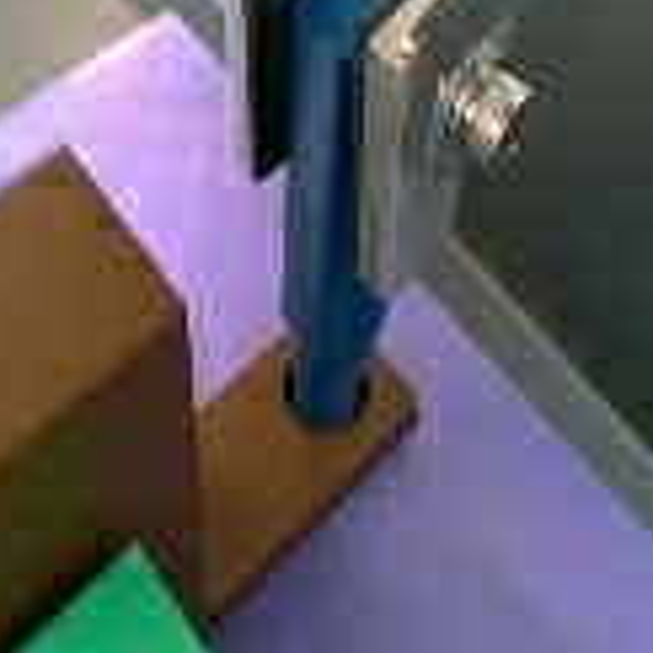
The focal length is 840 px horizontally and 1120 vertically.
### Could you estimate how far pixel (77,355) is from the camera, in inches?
4.1 in.

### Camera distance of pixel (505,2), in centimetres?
11.6 cm.

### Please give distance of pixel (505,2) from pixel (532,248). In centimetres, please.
17.0 cm.

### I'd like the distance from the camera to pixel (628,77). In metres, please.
0.246 m.

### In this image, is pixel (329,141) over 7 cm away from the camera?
Yes.

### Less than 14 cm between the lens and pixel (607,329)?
No.

